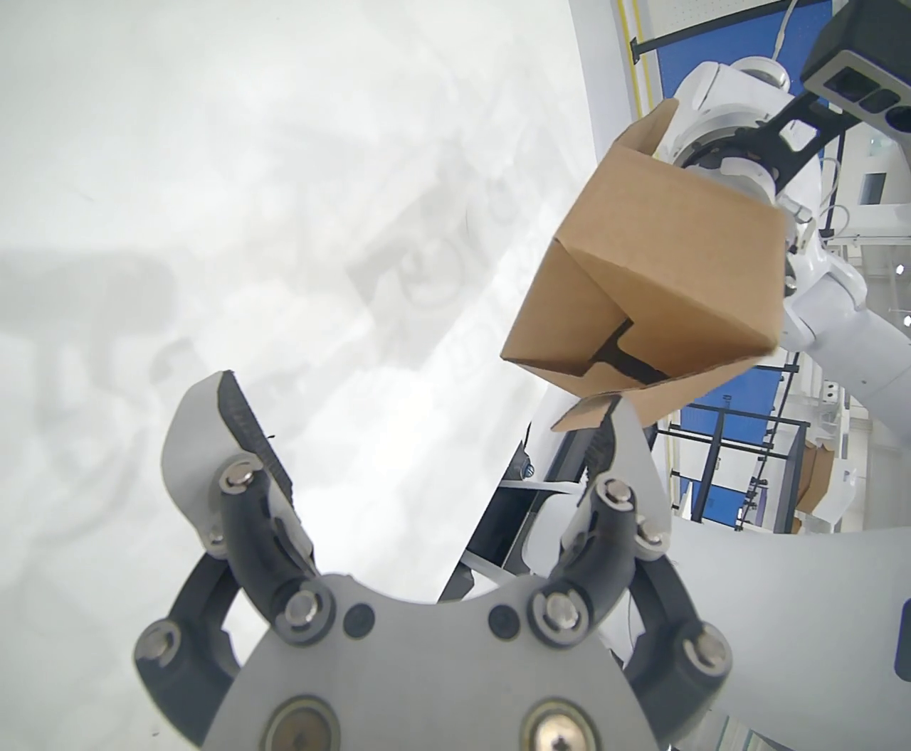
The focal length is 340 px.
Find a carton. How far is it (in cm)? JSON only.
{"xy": [640, 284], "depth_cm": 11.0}
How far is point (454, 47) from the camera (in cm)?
27.6
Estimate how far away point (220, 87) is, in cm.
16.5
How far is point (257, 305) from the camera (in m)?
0.200
